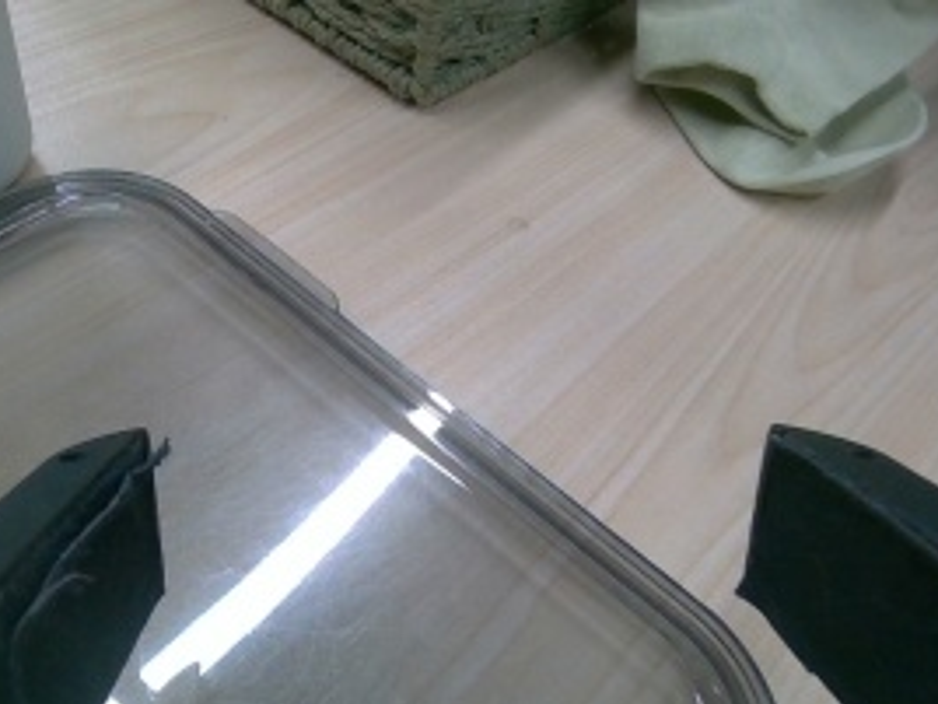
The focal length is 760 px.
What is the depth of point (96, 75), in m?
0.221
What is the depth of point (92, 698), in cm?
7.8
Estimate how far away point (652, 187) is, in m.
0.226
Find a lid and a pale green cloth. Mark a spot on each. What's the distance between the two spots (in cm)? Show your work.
Lid: at (425, 670), depth ≈ 13.6 cm
Pale green cloth: at (775, 78), depth ≈ 23.6 cm
Difference across the image ≈ 19.1 cm
Depth difference = 23.6 - 13.6 = 10.0 cm
Straight-line distance = √(difference across the image² + depth difference²) = √(19.1² + 10.0²) = 21.6 cm
